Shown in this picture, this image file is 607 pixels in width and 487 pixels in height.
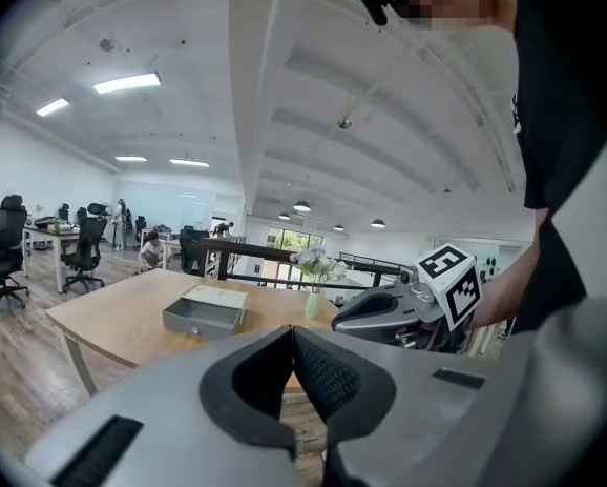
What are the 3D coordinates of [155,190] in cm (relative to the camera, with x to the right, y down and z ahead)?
(-486.0, -181.6, 393.6)

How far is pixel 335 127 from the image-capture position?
2.888m

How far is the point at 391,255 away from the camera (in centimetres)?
598.2

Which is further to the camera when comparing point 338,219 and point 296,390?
point 338,219

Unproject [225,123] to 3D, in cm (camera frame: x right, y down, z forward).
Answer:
(-178.4, -284.4, 298.7)

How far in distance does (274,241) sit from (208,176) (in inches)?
132.04

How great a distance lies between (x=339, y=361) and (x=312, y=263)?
2.083ft

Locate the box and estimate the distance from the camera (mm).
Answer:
(204, 311), 504 mm

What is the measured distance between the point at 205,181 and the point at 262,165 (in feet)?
6.591

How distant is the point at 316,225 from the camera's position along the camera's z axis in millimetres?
6541

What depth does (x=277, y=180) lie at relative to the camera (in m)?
5.143

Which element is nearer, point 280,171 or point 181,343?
point 181,343

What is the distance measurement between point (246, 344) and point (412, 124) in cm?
366.6

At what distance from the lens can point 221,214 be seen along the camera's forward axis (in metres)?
4.948

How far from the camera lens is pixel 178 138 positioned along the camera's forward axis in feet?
10.859

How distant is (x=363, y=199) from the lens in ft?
18.228

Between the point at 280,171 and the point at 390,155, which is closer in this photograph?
the point at 390,155

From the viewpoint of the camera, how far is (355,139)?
3.128 m
